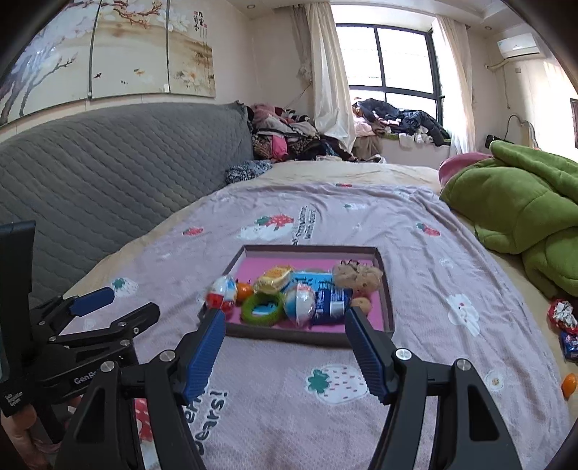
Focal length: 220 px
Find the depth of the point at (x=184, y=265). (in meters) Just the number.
0.504
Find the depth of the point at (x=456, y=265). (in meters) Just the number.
0.391
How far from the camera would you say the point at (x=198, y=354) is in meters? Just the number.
0.079
